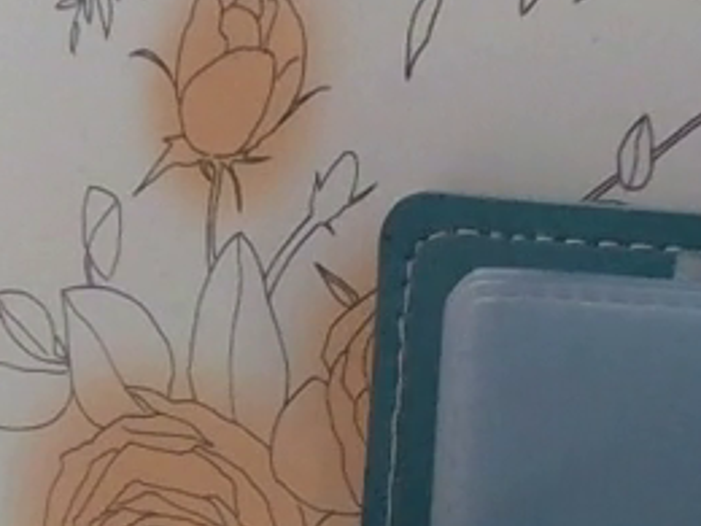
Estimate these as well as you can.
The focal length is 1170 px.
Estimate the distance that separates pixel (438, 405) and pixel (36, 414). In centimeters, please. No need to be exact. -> 6
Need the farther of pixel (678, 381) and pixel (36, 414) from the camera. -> pixel (36, 414)
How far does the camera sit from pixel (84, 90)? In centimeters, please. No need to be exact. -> 13
